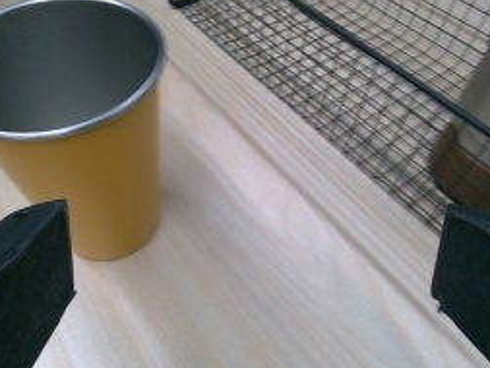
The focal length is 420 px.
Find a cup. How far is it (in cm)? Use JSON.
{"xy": [49, 68], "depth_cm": 20.0}
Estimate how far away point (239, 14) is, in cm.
37.1
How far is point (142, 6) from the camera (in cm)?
38.1
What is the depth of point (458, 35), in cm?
35.4
